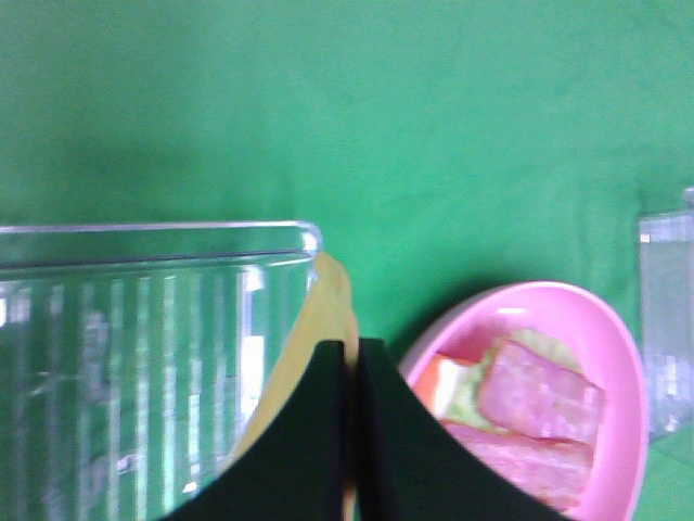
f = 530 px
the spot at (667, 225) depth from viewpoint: 40.9 cm
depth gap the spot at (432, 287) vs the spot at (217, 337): 6.0 cm
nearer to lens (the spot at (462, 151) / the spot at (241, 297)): the spot at (241, 297)
